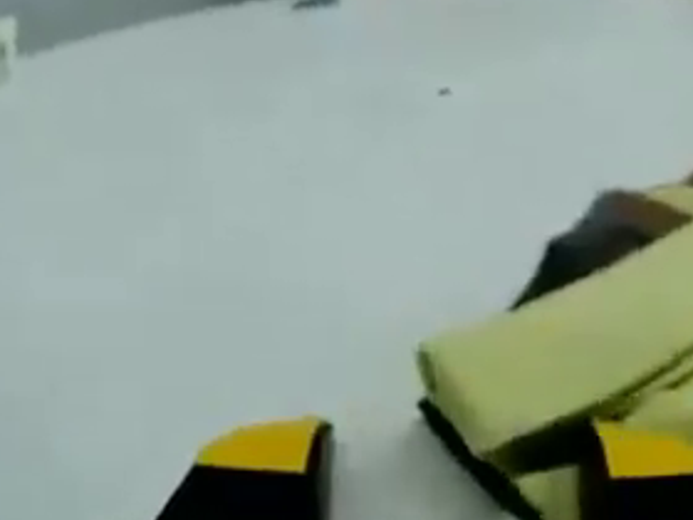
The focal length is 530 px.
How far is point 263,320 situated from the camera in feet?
0.599

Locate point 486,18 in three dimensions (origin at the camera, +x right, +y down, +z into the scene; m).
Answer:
(0.159, -0.286, 0.563)

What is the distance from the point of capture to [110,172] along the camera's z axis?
0.292 m

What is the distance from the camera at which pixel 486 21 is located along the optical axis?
55.3cm

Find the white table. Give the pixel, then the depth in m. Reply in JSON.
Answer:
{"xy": [147, 224], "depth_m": 0.242}

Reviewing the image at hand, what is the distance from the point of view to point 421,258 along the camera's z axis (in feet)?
0.666

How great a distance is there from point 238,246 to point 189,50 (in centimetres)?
39.6

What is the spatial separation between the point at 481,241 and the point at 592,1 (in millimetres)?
692

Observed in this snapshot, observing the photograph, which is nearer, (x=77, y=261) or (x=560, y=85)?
(x=77, y=261)

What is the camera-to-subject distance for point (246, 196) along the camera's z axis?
0.253m

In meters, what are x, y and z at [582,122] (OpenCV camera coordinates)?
(0.146, -0.085, 0.296)

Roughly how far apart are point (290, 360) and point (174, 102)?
287 millimetres

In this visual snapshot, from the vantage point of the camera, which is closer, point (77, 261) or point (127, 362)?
point (127, 362)

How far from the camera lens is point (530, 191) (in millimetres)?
234

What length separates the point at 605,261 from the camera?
0.174 meters

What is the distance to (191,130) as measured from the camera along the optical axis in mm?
332

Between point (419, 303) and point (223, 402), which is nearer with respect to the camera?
point (223, 402)

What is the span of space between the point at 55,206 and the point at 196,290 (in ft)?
0.434
